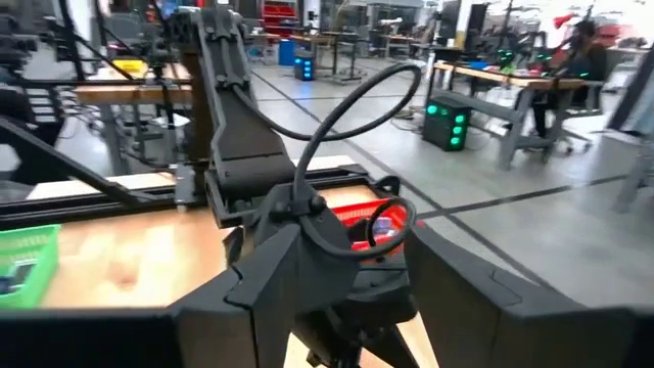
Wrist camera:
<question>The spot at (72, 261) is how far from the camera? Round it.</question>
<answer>51cm</answer>
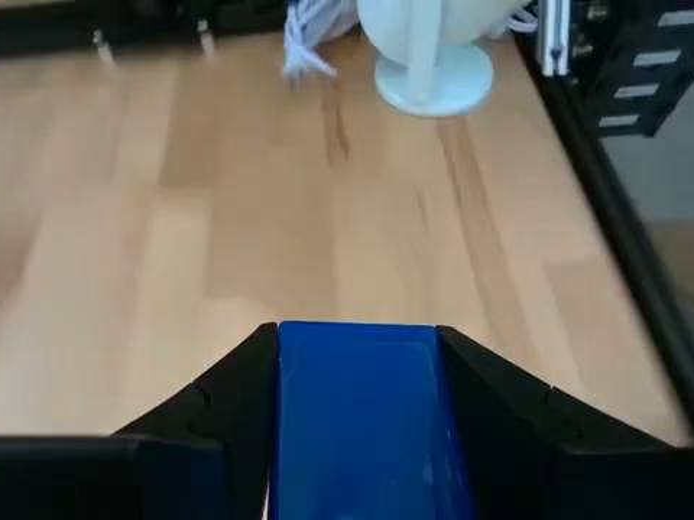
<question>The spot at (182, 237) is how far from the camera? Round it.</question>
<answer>35cm</answer>
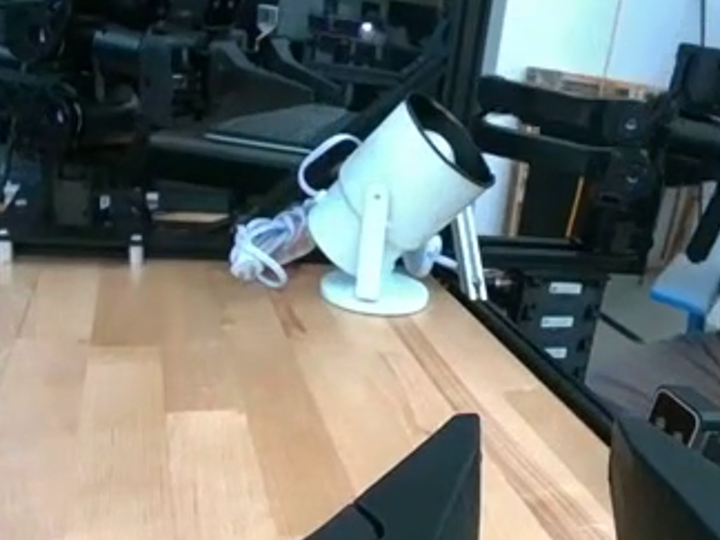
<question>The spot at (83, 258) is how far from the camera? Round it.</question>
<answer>72cm</answer>
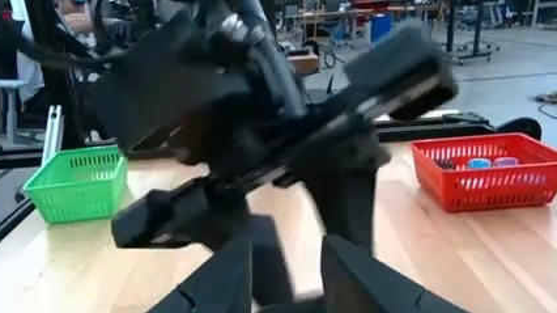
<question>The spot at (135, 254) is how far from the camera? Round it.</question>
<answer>45cm</answer>
